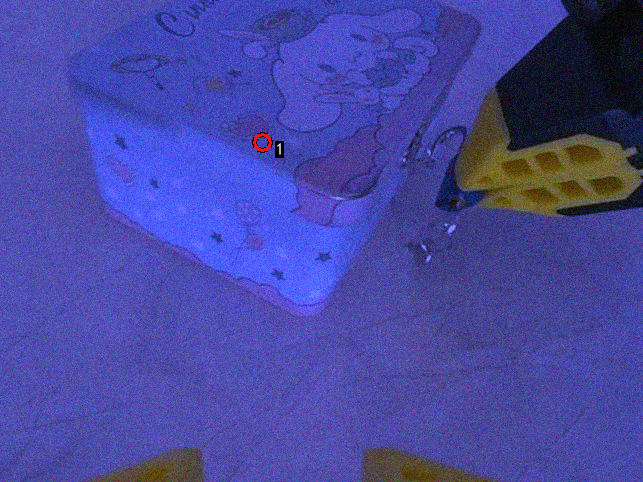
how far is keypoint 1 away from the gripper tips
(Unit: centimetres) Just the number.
12.0
